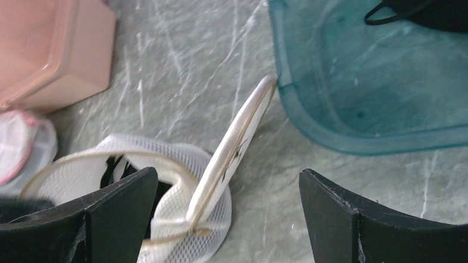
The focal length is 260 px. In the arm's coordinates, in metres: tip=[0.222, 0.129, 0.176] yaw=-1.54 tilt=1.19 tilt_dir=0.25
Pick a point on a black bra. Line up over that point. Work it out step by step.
Black bra: at (446, 15)
Spot straight below the gripper: (308, 192)
Error right in the image ≈ 0.150 m
Error up in the image ≈ 0.159 m
Image right, in the arm's axes = (cos(yaw), sin(yaw)) = (cos(-1.54), sin(-1.54)) = (0.031, -1.000)
Image up, in the arm's axes = (-sin(yaw), cos(yaw)) = (1.000, 0.031)
Move = error right × image right + error up × image up = 0.150 × (0.031, -1.000) + 0.159 × (1.000, 0.031) = (0.164, -0.145) m
Goal = tip + move = (0.222, 0.129) + (0.164, -0.145) = (0.386, -0.016) m
Distance to move = √(0.164² + (-0.145)²) = 0.219 m
Already lined up (within 0.02 m)? 0.219 ≥ 0.02, so no
